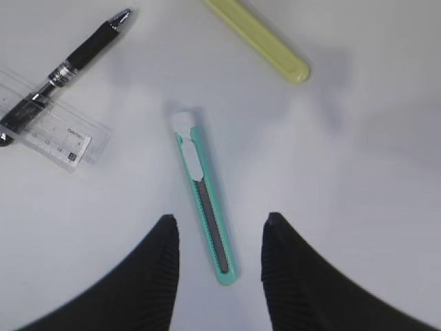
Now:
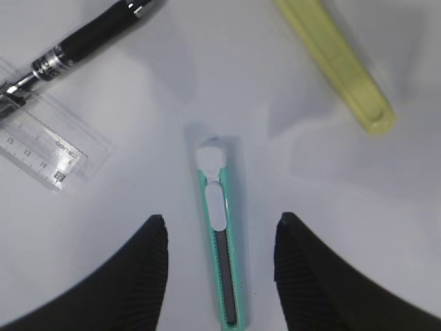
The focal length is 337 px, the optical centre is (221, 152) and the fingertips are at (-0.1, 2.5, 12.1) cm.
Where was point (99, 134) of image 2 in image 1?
[100, 124]
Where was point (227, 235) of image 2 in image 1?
[205, 184]
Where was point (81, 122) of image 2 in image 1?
[86, 117]
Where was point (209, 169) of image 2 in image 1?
[182, 131]
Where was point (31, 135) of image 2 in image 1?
[49, 128]
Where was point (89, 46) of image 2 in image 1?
[87, 55]
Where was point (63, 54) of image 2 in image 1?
[70, 65]
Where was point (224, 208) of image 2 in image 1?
[199, 160]
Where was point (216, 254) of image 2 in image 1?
[199, 204]
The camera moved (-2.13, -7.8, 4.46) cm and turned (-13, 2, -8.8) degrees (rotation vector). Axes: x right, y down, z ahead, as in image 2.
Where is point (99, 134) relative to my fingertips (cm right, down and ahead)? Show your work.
In image 1: (100, 124)
Lens distortion: small
With the camera's turn undone = (100, 124) rotated by (13, -2, 8.8) degrees = (92, 23)
Shift in y = 23 - 134 = -111 px
Pixels from centre = 23 - 152 = -129 px
Depth = (focal length * move down - pixels from centre * move ahead) / shift = (337 * (-7.8) - (-129) * 4.46) / (-111) = (-2628.6 - (-575.34)) / (-111) = -2053.26 / (-111) = 18.5 cm
Right of the camera = (x - centre x) * depth / focal length = (99 - 221) * 18.5 / 337 = -6.7 cm
Down from the camera = (y - centre y) * depth / focal length = (134 - 152) * 18.5 / 337 = -1.0 cm
Offset = (right, down, depth) - fingertips = (-6.7, -1.0, 18.5) - (-0.1, 2.5, 12.1) = (-6.6, -3.5, 6.4) cm
Would closing now pinch that exact spot? no
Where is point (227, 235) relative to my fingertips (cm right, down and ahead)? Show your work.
In image 1: (205, 184)
Lens distortion: small
With the camera's turn undone = (205, 184) rotated by (13, -2, 8.8) degrees = (194, 104)
Shift in y = 104 - 235 = -131 px
Pixels from centre = 104 - 152 = -48 px
Depth = (focal length * move down - pixels from centre * move ahead) / shift = (337 * (-7.8) - (-48) * 4.46) / (-131) = (-2628.6 - (-214.08)) / (-131) = -2414.52 / (-131) = 18.4 cm
Right of the camera = (x - centre x) * depth / focal length = (227 - 221) * 18.4 / 337 = 0.3 cm
Down from the camera = (y - centre y) * depth / focal length = (235 - 152) * 18.4 / 337 = 4.5 cm
Offset = (right, down, depth) - fingertips = (0.3, 4.5, 18.4) - (-0.1, 2.5, 12.1) = (0.4, 2.0, 6.3) cm
Would closing now pinch that exact spot? no
